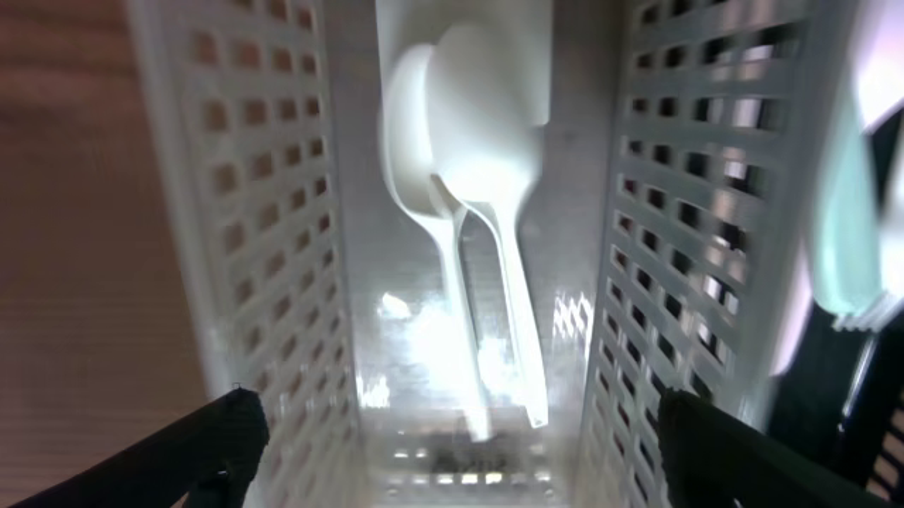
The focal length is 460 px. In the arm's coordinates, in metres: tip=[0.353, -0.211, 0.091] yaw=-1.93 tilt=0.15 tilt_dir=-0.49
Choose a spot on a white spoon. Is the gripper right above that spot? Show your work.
White spoon: pixel (421, 198)
Where the gripper would land: (448, 265)
Error right in the image ≈ -0.011 m
Error up in the image ≈ 0.028 m
Image right, in the arm's axes = (cos(yaw), sin(yaw)) = (cos(-1.93), sin(-1.93)) = (-0.352, -0.936)
Image up, in the arm's axes = (-sin(yaw), cos(yaw)) = (0.936, -0.352)
Move = error right * image right + error up * image up = -0.011 * (-0.352, -0.936) + 0.028 * (0.936, -0.352) = (0.030, 0.000) m
Target = tip + move = (0.353, -0.211) + (0.030, 0.000) = (0.383, -0.211) m
Distance to move = sqrt(0.030^2 + 0.000^2) = 0.030 m
Lined up (within 0.02 m)? 0.030 >= 0.02, so no
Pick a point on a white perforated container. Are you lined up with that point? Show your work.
White perforated container: pixel (732, 64)
Where the gripper would land: (448, 265)
Error right in the image ≈ 0.066 m
Error up in the image ≈ 0.073 m
Image right, in the arm's axes = (cos(yaw), sin(yaw)) = (cos(-1.93), sin(-1.93)) = (-0.352, -0.936)
Image up, in the arm's axes = (-sin(yaw), cos(yaw)) = (0.936, -0.352)
Move = error right * image right + error up * image up = 0.066 * (-0.352, -0.936) + 0.073 * (0.936, -0.352) = (0.045, -0.087) m
Target = tip + move = (0.353, -0.211) + (0.045, -0.087) = (0.398, -0.298) m
Distance to move = sqrt(0.045^2 + (-0.087)^2) = 0.098 m
Lined up (within 0.02 m)? 0.098 >= 0.02, so no
